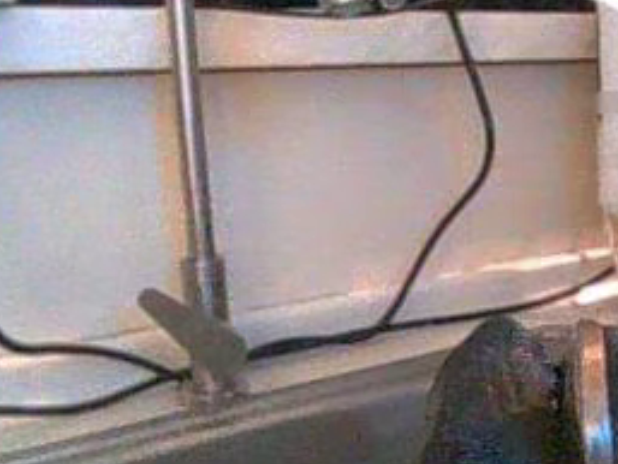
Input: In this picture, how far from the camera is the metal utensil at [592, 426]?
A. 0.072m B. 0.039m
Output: A
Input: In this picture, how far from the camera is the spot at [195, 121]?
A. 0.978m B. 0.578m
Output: B
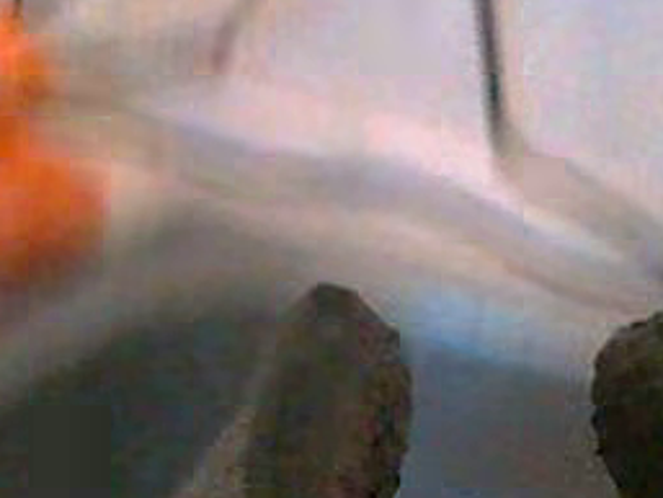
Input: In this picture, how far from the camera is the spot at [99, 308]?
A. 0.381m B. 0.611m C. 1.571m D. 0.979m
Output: A
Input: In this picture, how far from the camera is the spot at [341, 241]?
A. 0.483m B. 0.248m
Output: A
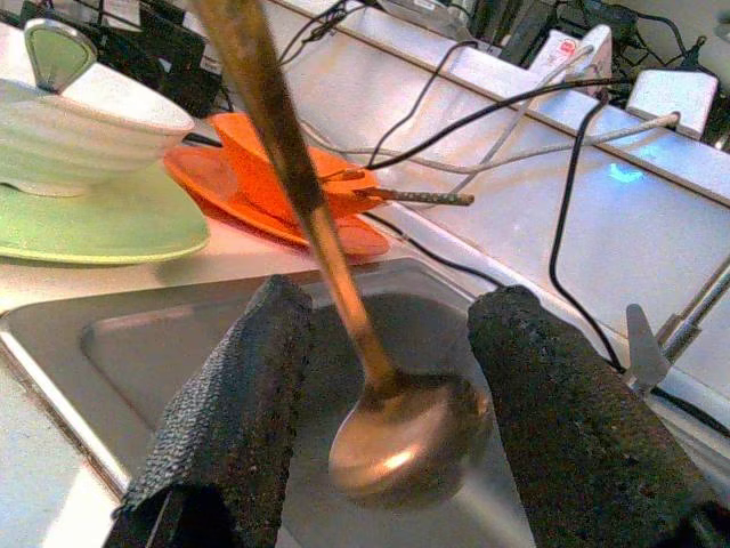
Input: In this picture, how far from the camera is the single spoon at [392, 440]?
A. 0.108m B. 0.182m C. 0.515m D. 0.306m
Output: A
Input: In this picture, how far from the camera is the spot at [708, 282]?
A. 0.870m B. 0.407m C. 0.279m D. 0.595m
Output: B
